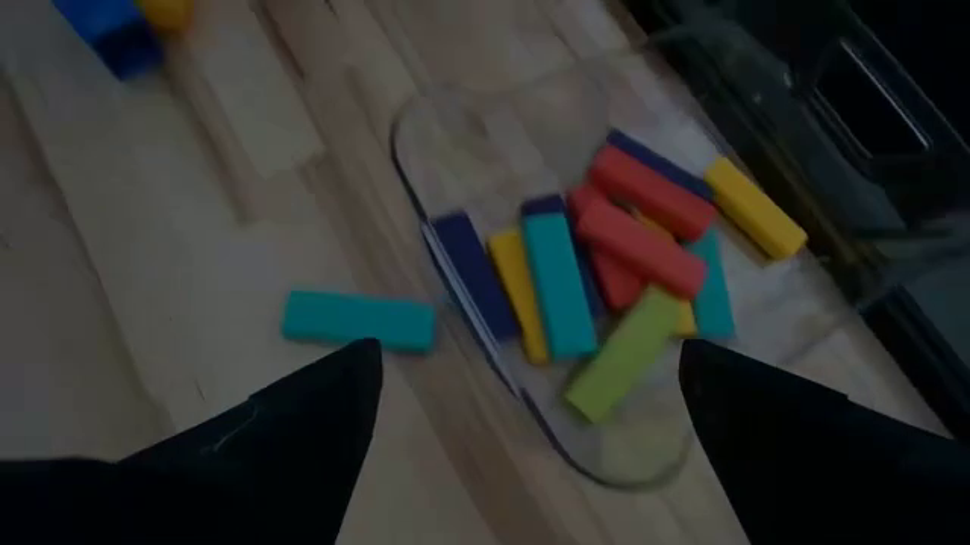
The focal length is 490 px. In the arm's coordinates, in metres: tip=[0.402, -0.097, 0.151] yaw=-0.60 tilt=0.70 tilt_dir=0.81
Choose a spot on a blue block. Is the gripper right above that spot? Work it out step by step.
Blue block: at (564, 308)
Spot straight below the gripper: (468, 406)
Gap right in the picture ≈ 0.045 m
Gap up in the picture ≈ 0.048 m
Picture right, in the arm's axes = (cos(yaw), sin(yaw)) = (cos(-0.60), sin(-0.60)) = (0.825, -0.565)
Picture up, in the arm's axes = (-sin(yaw), cos(yaw)) = (0.565, 0.825)
Move = gap right · picture right + gap up · picture up = 0.045 · (0.825, -0.565) + 0.048 · (0.565, 0.825) = (0.064, 0.014) m
New position = tip + move = (0.402, -0.097) + (0.064, 0.014) = (0.466, -0.083) m
Length of the move = √(0.064² + 0.014²) = 0.066 m
Lined up (within 0.02 m)? 0.066 ≥ 0.02, so no
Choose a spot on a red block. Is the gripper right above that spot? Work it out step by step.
Red block: at (625, 179)
Spot straight below the gripper: (468, 406)
Gap right in the picture ≈ 0.086 m
Gap up in the picture ≈ 0.127 m
Picture right, in the arm's axes = (cos(yaw), sin(yaw)) = (cos(-0.60), sin(-0.60)) = (0.825, -0.565)
Picture up, in the arm's axes = (-sin(yaw), cos(yaw)) = (0.565, 0.825)
Move = gap right · picture right + gap up · picture up = 0.086 · (0.825, -0.565) + 0.127 · (0.565, 0.825) = (0.143, 0.056) m
New position = tip + move = (0.402, -0.097) + (0.143, 0.056) = (0.545, -0.041) m
Length of the move = √(0.143² + 0.056²) = 0.154 m
Lined up (within 0.02 m)? 0.154 ≥ 0.02, so no
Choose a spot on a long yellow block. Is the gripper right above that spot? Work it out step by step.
Long yellow block: at (776, 233)
Spot straight below the gripper: (468, 406)
Gap right in the picture ≈ 0.191 m
Gap up in the picture ≈ 0.107 m
Picture right, in the arm's axes = (cos(yaw), sin(yaw)) = (cos(-0.60), sin(-0.60)) = (0.825, -0.565)
Picture up, in the arm's axes = (-sin(yaw), cos(yaw)) = (0.565, 0.825)
Move = gap right · picture right + gap up · picture up = 0.191 · (0.825, -0.565) + 0.107 · (0.565, 0.825) = (0.218, -0.020) m
New position = tip + move = (0.402, -0.097) + (0.218, -0.020) = (0.620, -0.117) m
Length of the move = √(0.218² + (-0.020)²) = 0.219 m
Lined up (within 0.02 m)? 0.219 ≥ 0.02, so no
